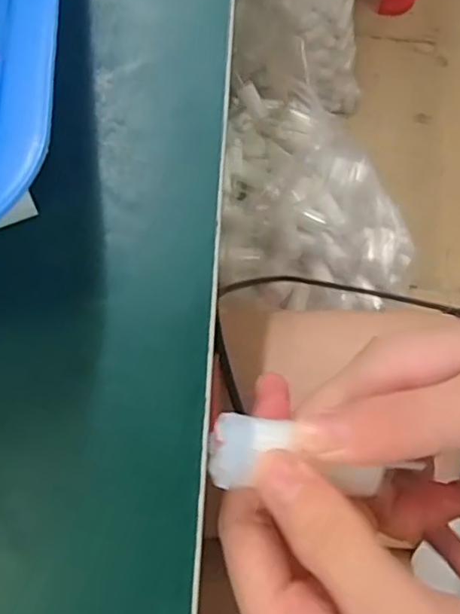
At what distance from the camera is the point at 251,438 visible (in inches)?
6.94

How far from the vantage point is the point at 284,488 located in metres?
0.164

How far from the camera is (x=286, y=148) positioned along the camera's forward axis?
0.643 m

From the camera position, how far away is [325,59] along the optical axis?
93.9cm

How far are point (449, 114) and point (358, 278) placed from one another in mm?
594

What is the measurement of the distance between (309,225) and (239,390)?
334 millimetres

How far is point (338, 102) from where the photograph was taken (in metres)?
1.041

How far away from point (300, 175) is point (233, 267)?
0.433 feet

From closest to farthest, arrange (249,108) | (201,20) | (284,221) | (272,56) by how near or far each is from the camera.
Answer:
(201,20)
(284,221)
(249,108)
(272,56)

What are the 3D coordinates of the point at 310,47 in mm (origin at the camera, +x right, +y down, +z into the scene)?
(121, -389, 897)

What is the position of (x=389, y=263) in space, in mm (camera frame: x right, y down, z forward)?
(175, -48, 661)

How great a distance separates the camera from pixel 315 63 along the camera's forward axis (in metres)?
0.931

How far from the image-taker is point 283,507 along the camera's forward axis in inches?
6.37

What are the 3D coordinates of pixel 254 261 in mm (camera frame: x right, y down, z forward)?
(24, -46, 595)

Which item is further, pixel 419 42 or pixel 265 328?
pixel 419 42

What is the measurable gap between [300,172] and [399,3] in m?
0.716

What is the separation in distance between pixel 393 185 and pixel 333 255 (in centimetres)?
44.7

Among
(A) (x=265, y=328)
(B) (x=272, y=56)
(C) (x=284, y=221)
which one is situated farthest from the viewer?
(B) (x=272, y=56)

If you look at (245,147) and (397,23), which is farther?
(397,23)

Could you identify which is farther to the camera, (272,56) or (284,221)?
(272,56)

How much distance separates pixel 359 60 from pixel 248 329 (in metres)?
0.916

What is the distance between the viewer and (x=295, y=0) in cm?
87.3

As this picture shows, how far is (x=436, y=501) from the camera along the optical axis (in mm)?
193
